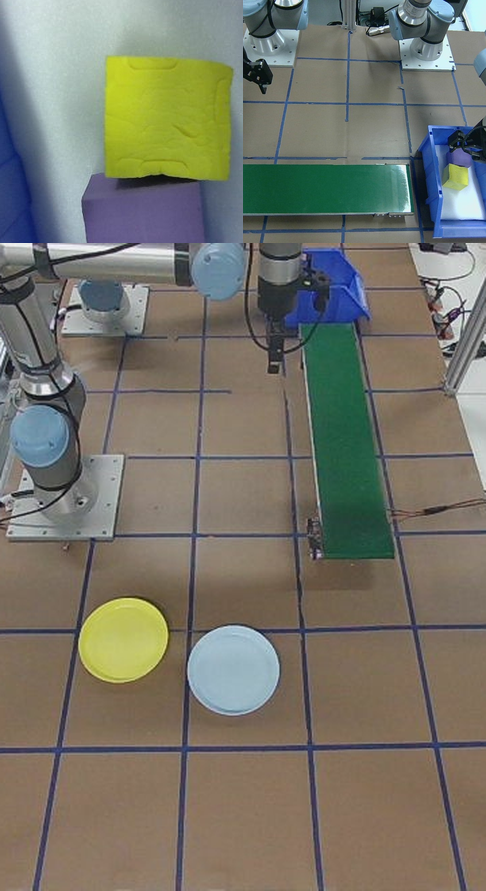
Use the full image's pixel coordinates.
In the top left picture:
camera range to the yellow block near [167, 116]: 7 inches
